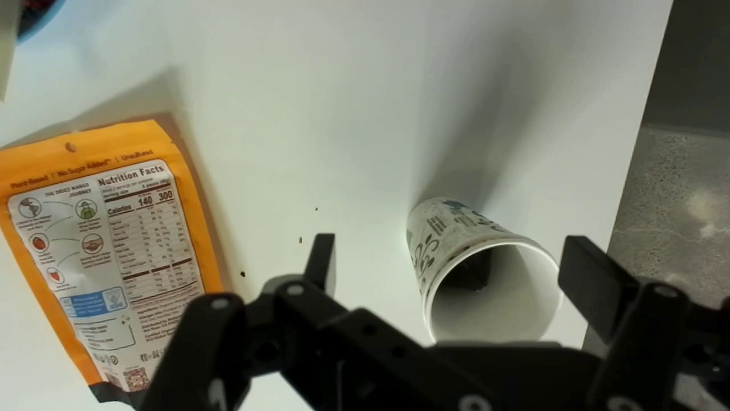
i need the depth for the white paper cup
About 32.6 cm from the camera.
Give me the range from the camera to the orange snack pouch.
30.9 cm.
